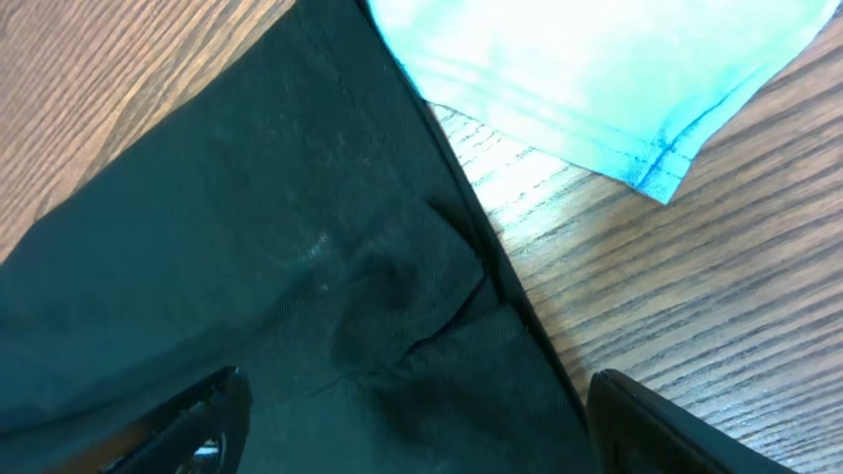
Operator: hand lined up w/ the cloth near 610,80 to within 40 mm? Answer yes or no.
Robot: no
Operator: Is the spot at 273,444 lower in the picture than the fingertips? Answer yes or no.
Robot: Yes.
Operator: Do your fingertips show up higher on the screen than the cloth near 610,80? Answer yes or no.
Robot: No.
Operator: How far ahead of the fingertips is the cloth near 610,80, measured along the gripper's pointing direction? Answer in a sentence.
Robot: The along-axis distance from the fingertips to the cloth near 610,80 works out to 6.7 cm.
